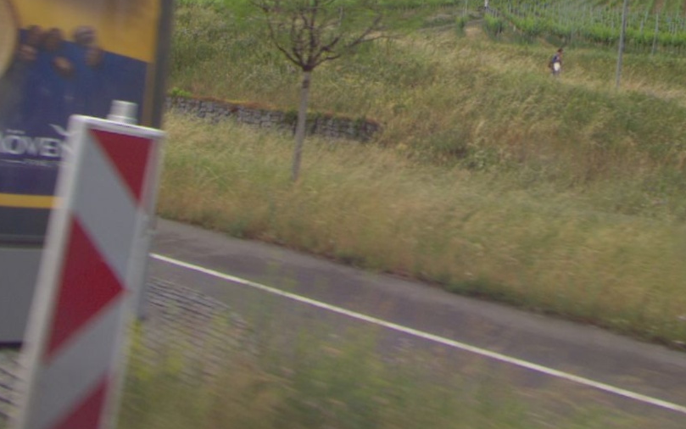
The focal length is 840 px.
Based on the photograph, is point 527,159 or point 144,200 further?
point 527,159

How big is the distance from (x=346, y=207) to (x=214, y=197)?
2077 mm

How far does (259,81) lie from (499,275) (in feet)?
69.1

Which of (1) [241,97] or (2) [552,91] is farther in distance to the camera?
(1) [241,97]

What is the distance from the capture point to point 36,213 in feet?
14.2

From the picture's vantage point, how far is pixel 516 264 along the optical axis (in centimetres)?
963

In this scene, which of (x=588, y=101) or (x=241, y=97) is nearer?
(x=588, y=101)

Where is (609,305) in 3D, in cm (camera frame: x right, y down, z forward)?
(278, 91, 862)

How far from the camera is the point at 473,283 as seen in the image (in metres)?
9.23

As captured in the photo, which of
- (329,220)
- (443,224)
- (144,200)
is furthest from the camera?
(443,224)

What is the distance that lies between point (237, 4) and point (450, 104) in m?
14.1

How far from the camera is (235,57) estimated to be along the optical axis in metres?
32.6

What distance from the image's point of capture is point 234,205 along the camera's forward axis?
466 inches

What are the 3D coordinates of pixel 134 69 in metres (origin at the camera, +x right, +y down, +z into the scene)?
(-1.11, -0.76, 4.58)

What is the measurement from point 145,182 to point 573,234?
8.67 meters

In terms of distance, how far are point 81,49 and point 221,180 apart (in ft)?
26.7

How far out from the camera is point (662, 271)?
940 centimetres

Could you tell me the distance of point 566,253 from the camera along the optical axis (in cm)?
1039

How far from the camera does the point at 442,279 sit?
952 centimetres

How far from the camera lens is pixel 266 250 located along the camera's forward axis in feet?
34.4

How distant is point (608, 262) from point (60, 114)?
6.85 metres

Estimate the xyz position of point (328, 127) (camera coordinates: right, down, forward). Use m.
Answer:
(-0.39, -2.42, 24.12)

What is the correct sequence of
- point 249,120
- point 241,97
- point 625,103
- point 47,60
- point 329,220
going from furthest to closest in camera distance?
point 241,97 → point 249,120 → point 625,103 → point 329,220 → point 47,60
